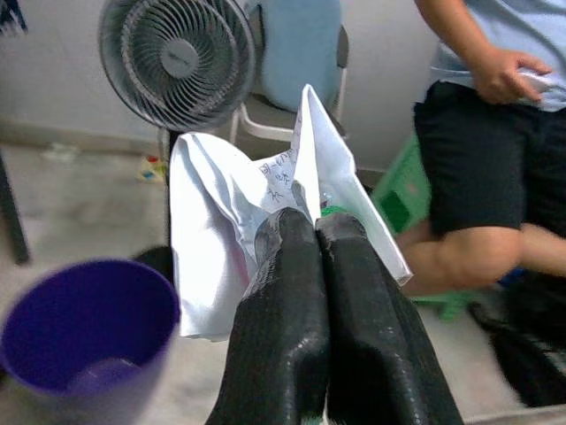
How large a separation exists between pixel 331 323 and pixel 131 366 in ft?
3.00

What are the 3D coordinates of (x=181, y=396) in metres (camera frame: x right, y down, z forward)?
(-0.225, 0.418, 0.809)

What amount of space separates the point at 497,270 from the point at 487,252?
0.04m

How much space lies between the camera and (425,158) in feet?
2.76

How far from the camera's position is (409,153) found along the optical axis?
1.04 meters

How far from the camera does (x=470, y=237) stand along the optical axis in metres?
0.67

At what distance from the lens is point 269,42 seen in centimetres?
122.4

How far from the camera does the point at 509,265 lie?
0.66 m

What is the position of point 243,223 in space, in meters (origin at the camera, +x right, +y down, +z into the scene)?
(-0.013, 0.005, 0.126)

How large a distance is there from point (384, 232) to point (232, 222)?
0.05 meters

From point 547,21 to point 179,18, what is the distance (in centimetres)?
72.3

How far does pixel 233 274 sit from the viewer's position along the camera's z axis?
0.405 feet

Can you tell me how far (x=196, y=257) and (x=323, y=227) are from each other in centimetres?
4.9

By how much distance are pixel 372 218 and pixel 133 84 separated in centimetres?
61.1

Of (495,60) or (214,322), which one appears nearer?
(214,322)

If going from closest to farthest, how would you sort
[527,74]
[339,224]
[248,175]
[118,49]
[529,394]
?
[339,224], [248,175], [118,49], [527,74], [529,394]

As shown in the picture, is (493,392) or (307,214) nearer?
(307,214)

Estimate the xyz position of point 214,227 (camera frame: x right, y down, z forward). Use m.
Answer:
(-0.024, 0.006, 0.129)

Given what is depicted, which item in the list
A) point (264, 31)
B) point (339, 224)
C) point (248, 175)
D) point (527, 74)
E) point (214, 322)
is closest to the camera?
point (339, 224)

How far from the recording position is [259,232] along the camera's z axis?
10.7cm

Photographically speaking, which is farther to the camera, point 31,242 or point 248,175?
point 31,242

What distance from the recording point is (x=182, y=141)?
0.458 ft

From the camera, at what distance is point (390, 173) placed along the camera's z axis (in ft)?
3.64
